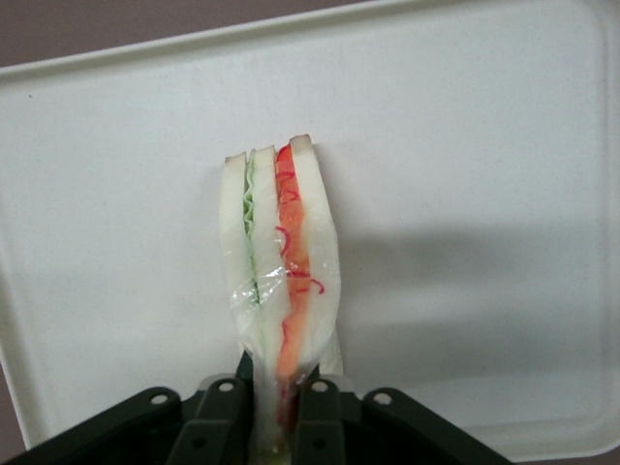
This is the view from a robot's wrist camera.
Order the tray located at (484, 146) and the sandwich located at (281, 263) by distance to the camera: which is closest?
the sandwich
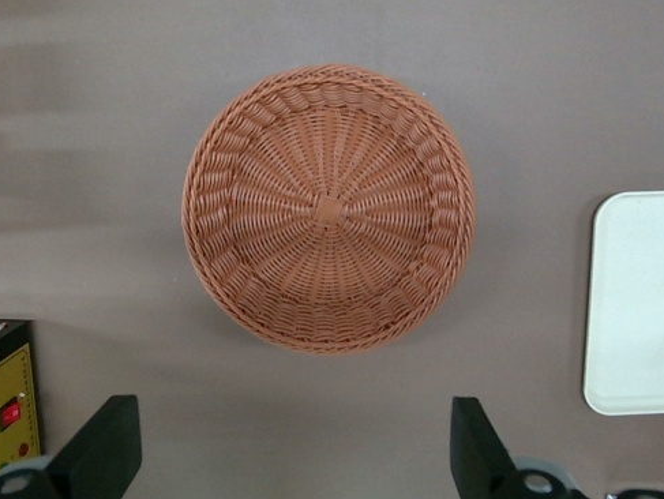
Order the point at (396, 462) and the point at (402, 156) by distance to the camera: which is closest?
the point at (402, 156)
